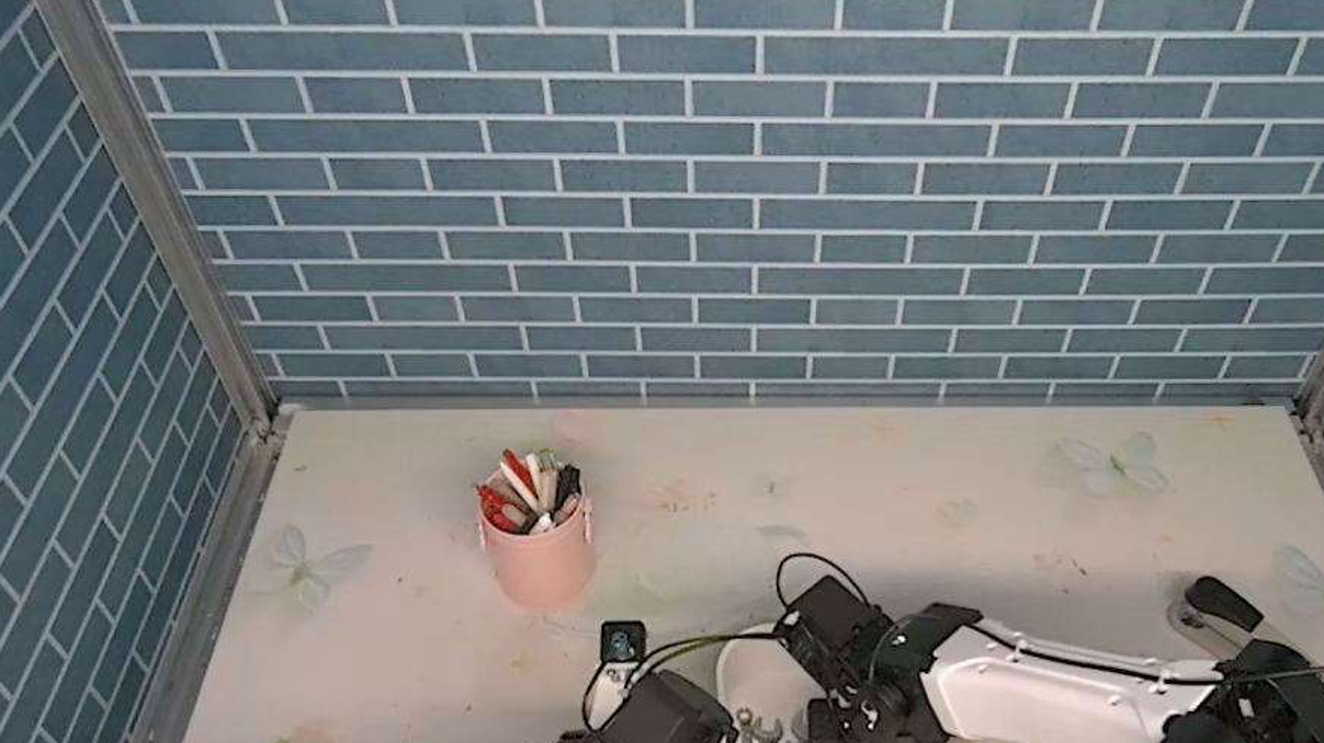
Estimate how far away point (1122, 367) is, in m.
1.24
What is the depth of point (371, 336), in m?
1.20
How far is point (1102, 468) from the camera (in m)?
1.19
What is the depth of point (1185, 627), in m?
1.05
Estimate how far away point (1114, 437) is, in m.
1.21
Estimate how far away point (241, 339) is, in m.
1.18
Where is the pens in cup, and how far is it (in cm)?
(534, 491), 103.2 cm
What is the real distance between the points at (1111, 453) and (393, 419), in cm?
78.5
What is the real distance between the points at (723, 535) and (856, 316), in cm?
27.5
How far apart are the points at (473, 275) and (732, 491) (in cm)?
34.4
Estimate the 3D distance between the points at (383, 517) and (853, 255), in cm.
54.3
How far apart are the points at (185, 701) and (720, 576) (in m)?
0.51
